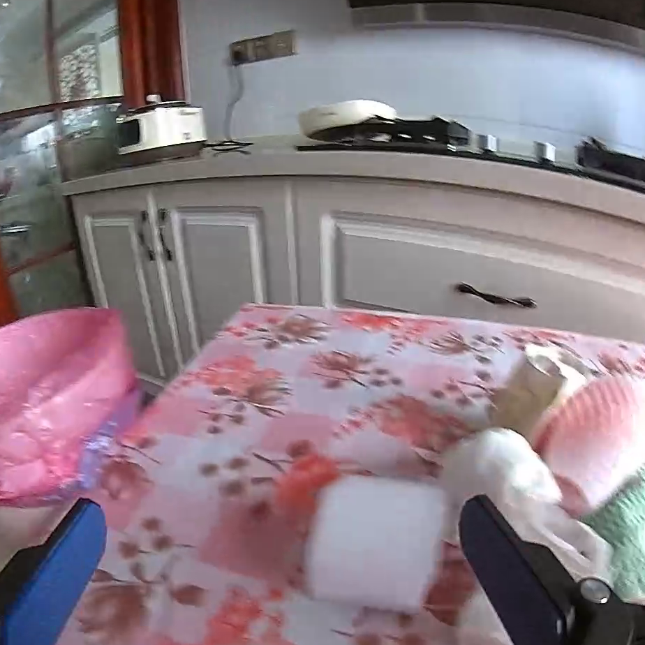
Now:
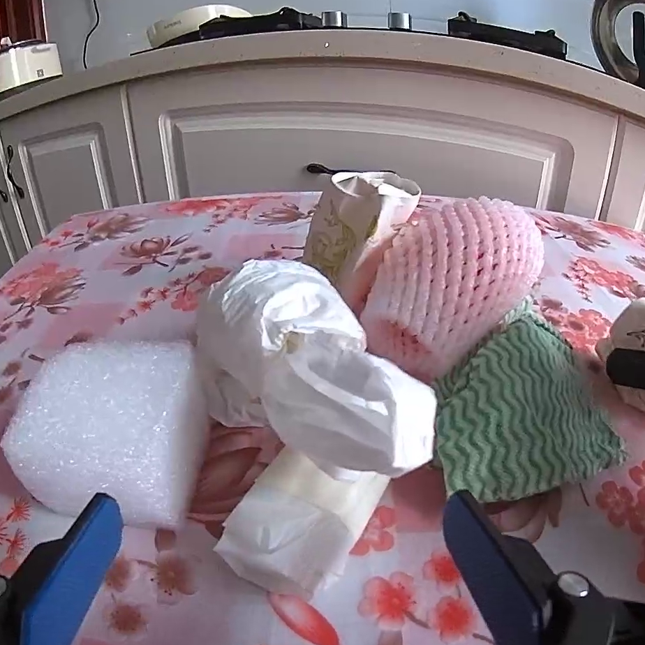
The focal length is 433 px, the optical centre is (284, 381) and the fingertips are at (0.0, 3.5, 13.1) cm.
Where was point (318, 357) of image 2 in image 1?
[549, 518]
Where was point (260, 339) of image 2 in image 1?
[505, 498]
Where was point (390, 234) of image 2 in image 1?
[564, 404]
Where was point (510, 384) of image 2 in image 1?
[631, 526]
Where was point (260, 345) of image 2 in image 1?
[506, 502]
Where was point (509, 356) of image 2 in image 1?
[633, 505]
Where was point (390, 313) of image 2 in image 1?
[562, 466]
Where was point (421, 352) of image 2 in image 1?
[579, 498]
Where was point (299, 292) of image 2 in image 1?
[529, 467]
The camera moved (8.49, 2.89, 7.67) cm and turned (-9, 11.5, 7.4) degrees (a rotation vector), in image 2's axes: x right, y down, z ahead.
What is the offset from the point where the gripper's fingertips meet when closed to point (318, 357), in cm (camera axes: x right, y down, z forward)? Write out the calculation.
In image 1: (549, 518)
Lens distortion: too large to triangulate
Depth: about 11.2 cm
Right of the camera = (x - centre x) * depth / focal length = (318 - 284) * 11.2 / 433 = 0.9 cm
Down from the camera = (y - centre y) * depth / focal length = (357 - 381) * 11.2 / 433 = -0.6 cm
From the fingertips = (right, down, depth) - fingertips = (0.9, -0.6, 11.2) - (0.0, 3.5, 13.1) = (0.9, -4.1, -1.9) cm
Between the fingers? no
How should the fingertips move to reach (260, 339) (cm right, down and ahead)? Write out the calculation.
In image 1: (505, 498)
Lens distortion: too large to triangulate
Depth: about 14.7 cm
Right of the camera = (x - centre x) * depth / focal length = (260 - 284) * 14.7 / 433 = -0.8 cm
Down from the camera = (y - centre y) * depth / focal length = (339 - 381) * 14.7 / 433 = -1.4 cm
From the fingertips = (right, down, depth) - fingertips = (-0.8, -1.4, 14.7) - (0.0, 3.5, 13.1) = (-0.8, -4.9, 1.6) cm
Between the fingers? no
